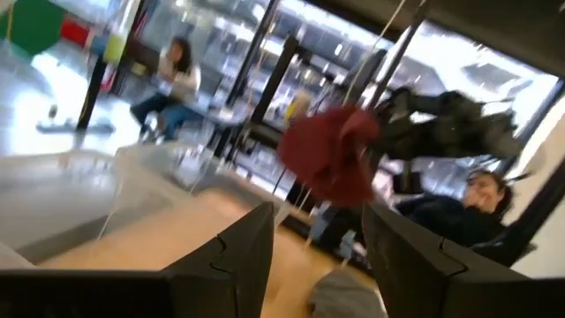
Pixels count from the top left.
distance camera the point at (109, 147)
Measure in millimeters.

2483mm.

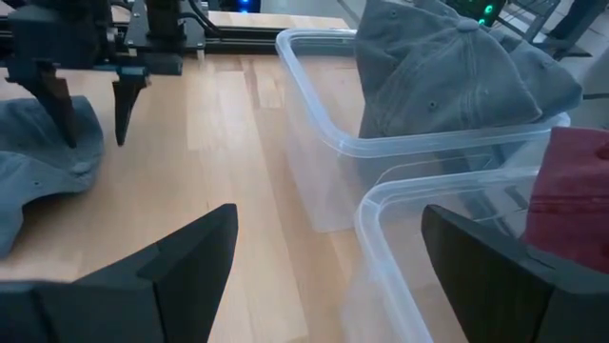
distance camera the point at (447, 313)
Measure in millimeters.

296mm.

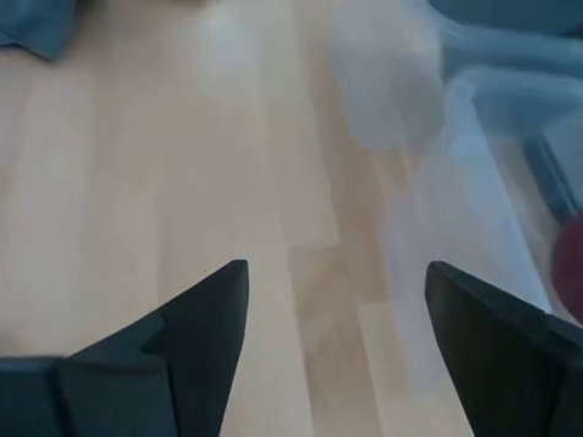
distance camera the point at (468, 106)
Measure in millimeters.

211mm.

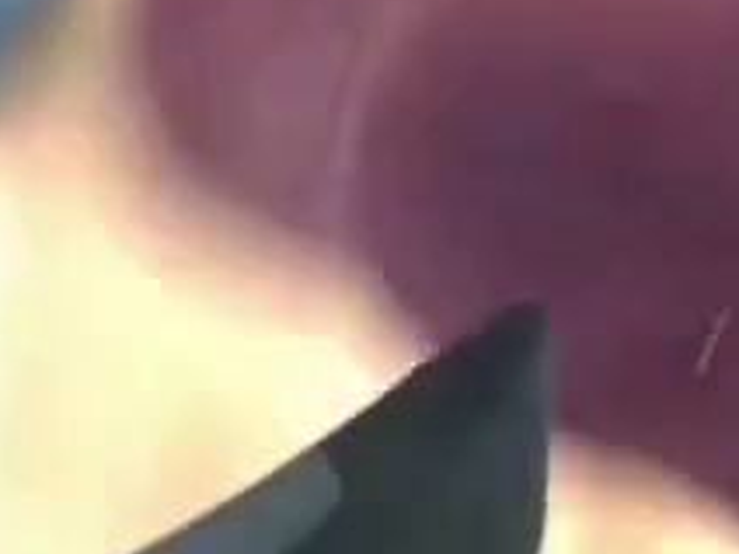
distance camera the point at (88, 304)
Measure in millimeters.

388mm.

